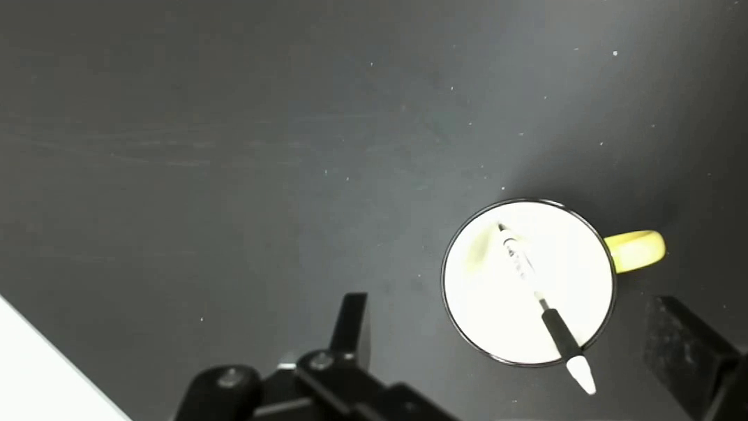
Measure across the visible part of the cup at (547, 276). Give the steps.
True span ≈ 9.2 cm
Edges: (522, 366), (568, 208)
Span in pixels = √((568 - 522)² + (366 - 208)²) = 165 px
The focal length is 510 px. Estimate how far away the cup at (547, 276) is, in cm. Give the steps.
Distance = focal length · true span / span in pixels = 510 · 9.2 / 165 = 28.4 cm
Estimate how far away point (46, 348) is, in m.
0.499
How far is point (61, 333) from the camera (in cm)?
49.2
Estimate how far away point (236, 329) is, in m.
0.440
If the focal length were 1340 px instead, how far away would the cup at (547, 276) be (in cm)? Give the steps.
Distance = focal length · true span / span in pixels = 1340 · 9.2 / 165 = 74.7 cm
